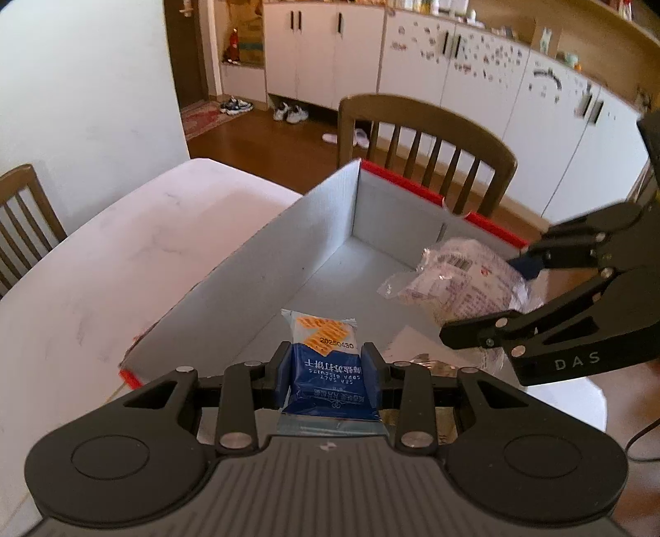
Is the flat paper sheet at pixel (415, 345) nearer to the camera than the small blue foil cracker packet at pixel (328, 363), or the other way round? Answer: the small blue foil cracker packet
Straight-line distance, the flat paper sheet at pixel (415, 345) to the small blue foil cracker packet at pixel (328, 363)? Answer: 7.0 inches
Which is closer: the point at (508, 220), the white bench at pixel (124, 255)? Answer: the white bench at pixel (124, 255)
Any idea how far the white bench at pixel (124, 255) is from the point at (508, 220)? Answer: 73.9 inches
Depth reading at the point at (217, 296)? Answer: 8.4 inches
